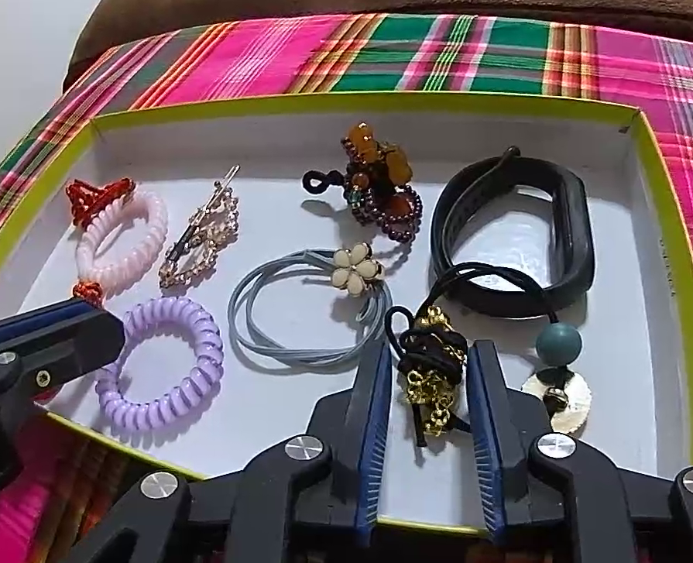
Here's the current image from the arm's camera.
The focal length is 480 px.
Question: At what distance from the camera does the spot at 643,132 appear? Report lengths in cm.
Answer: 14.4 cm

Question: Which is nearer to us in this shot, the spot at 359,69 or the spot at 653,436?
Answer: the spot at 653,436

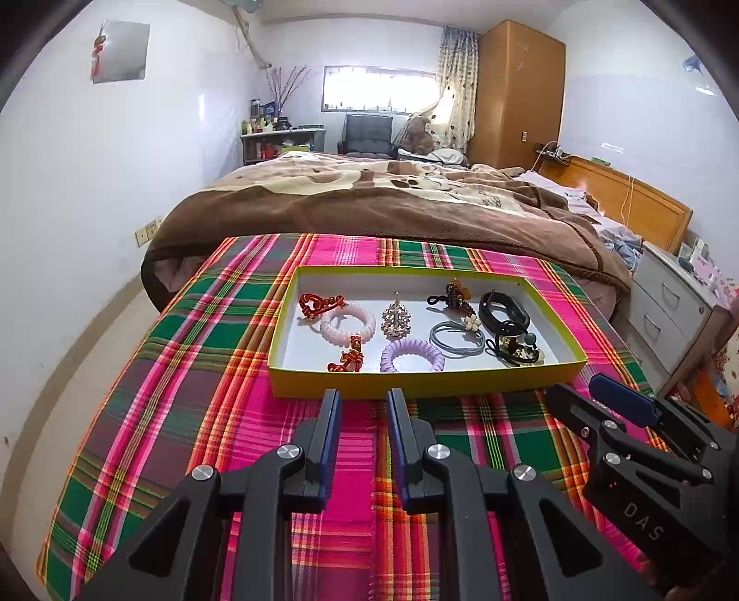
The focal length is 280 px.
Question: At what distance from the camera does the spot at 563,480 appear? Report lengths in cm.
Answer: 15.1 cm

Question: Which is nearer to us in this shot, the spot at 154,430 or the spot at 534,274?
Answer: the spot at 154,430

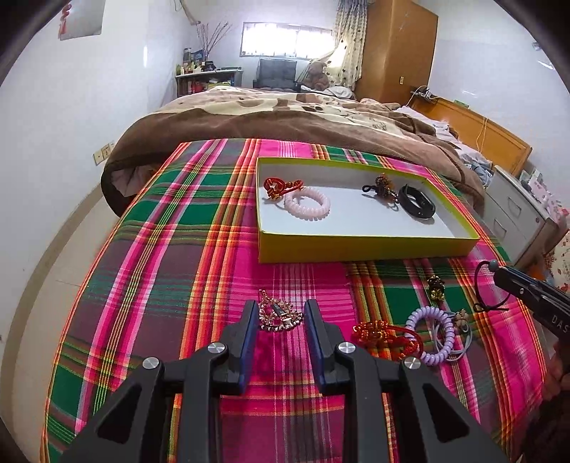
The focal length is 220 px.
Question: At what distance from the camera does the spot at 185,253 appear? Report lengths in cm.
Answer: 18.3 cm

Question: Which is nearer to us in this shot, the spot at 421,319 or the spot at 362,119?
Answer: the spot at 421,319

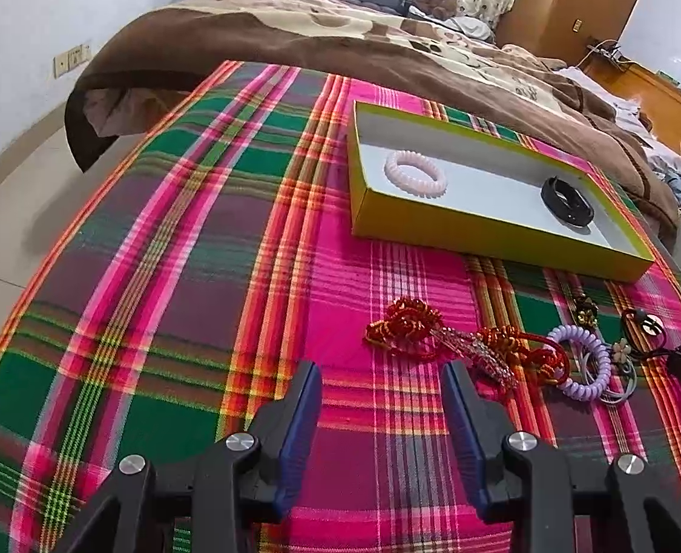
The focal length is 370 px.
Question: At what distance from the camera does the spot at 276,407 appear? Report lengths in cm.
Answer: 9.4 cm

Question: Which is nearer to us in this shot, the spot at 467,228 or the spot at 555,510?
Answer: the spot at 555,510

